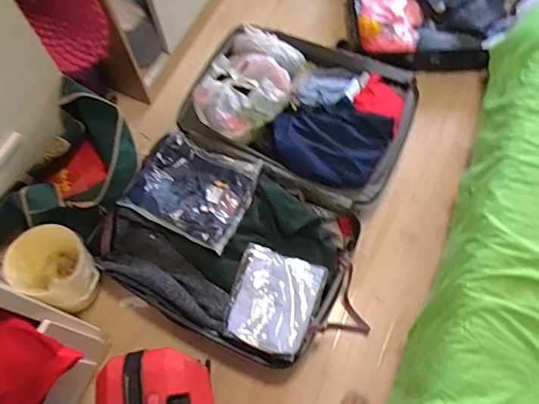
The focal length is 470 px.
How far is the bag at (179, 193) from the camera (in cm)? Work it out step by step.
Endpoints: (143, 161), (246, 212)
Real size ≈ 38.5 cm
Size in the image = sqrt((246 - 143)^2 + (212 - 161)^2) = 115 px
Distance = focal length * real size / size in the image = 470 * 38.5 / 115 = 157.3 cm
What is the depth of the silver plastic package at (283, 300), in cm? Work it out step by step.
Endpoints: (290, 257), (259, 350)
Real size ≈ 30.0 cm
Size in the image = sqrt((290 - 259)^2 + (350 - 257)^2) = 98 px
Distance = focal length * real size / size in the image = 470 * 30.0 / 98 = 143.9 cm
